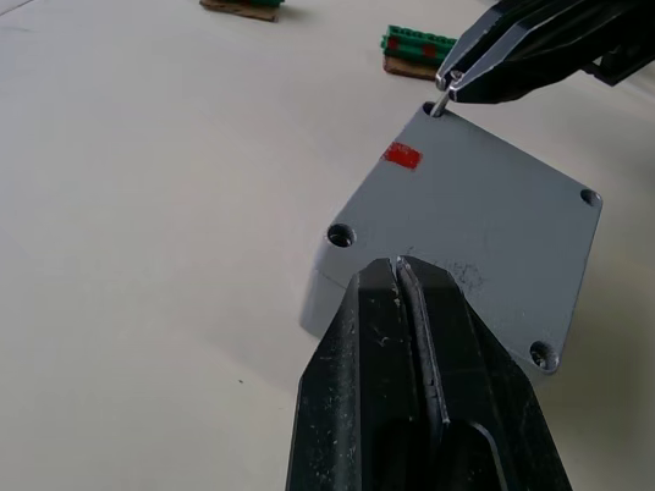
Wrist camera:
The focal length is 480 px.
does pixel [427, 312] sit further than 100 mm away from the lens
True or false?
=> false
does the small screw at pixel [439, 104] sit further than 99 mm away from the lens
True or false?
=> true
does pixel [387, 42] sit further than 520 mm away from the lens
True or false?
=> false
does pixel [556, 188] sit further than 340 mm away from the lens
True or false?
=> false
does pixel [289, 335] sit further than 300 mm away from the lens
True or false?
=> false
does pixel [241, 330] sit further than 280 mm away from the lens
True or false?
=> false
